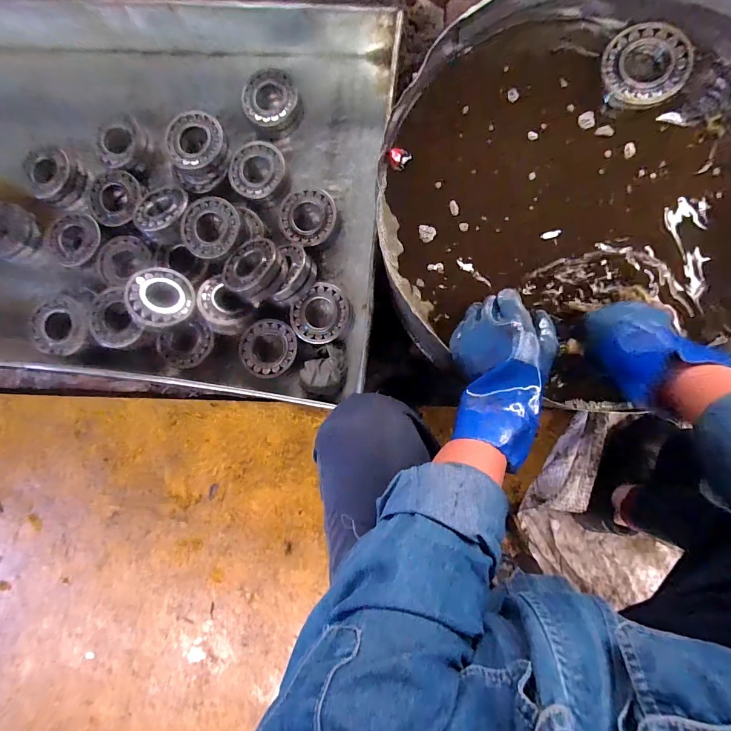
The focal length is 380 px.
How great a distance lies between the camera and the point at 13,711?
973 millimetres

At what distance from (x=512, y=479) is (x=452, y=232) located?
1.801 ft

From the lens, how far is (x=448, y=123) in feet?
1.823

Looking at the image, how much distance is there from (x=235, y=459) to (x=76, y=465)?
0.454 metres

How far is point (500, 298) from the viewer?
463 millimetres

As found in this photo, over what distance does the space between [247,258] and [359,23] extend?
0.463 m

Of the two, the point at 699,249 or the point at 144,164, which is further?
the point at 144,164

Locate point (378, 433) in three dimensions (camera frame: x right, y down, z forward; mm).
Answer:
(13, 67, 374)

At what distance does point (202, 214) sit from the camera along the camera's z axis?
0.704 meters

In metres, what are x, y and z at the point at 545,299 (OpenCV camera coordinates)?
(0.250, -0.092, 0.524)

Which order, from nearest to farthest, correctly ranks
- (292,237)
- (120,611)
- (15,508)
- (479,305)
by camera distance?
(479,305) < (292,237) < (120,611) < (15,508)

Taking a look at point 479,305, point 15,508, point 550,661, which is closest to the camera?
point 550,661

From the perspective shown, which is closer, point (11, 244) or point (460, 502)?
point (460, 502)

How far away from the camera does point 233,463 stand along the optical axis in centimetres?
89.9

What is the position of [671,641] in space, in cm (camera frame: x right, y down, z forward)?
(17.6, 15.9, 21.7)

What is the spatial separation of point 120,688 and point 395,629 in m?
1.100

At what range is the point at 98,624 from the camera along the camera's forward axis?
36.46 inches

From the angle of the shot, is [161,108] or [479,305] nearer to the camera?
[479,305]

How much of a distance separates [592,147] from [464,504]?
545mm

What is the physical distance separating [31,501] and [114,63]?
3.609ft

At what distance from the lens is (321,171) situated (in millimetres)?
760

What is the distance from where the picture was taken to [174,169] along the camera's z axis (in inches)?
28.98

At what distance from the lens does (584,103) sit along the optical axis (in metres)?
0.544
